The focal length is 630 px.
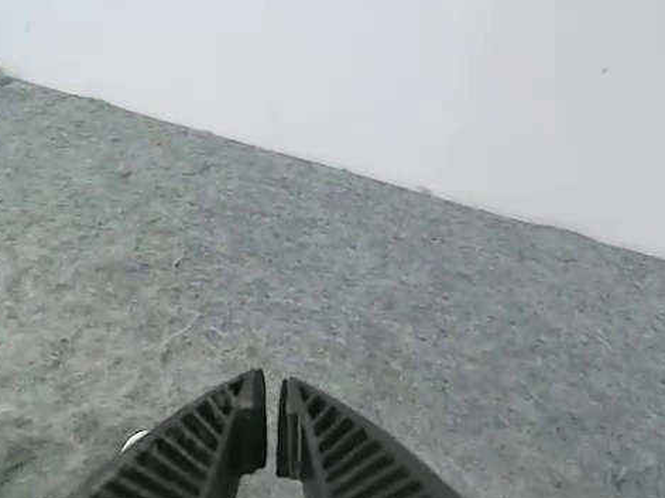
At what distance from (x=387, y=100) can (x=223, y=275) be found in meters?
0.22

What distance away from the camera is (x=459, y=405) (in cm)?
39.5

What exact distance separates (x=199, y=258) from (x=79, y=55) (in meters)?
0.27

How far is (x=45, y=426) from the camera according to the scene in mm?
319

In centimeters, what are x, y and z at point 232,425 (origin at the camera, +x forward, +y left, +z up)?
(11.1, 1.8, -3.1)

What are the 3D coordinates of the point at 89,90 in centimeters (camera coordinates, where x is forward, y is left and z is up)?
(60.9, 23.2, 15.1)

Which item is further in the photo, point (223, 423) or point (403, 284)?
point (403, 284)

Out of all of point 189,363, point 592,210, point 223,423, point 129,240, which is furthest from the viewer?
point 592,210

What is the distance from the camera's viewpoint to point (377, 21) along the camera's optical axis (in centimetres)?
51.3

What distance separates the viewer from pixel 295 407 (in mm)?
117

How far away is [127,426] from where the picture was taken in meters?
0.33

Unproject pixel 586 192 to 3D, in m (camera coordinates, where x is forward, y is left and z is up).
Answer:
(0.564, -0.222, 0.049)

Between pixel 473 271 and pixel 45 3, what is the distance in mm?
440

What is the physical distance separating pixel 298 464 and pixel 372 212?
446 millimetres

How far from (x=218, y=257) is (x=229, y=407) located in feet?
1.14

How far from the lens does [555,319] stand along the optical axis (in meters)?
0.48

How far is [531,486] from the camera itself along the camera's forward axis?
36.0 centimetres

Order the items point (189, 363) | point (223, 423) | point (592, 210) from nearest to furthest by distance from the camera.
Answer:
1. point (223, 423)
2. point (189, 363)
3. point (592, 210)

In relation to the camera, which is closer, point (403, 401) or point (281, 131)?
point (403, 401)

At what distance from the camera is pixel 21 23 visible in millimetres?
581

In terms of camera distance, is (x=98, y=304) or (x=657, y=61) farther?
(x=657, y=61)

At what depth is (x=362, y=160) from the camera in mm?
591

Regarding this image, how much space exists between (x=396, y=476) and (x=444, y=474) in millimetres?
276
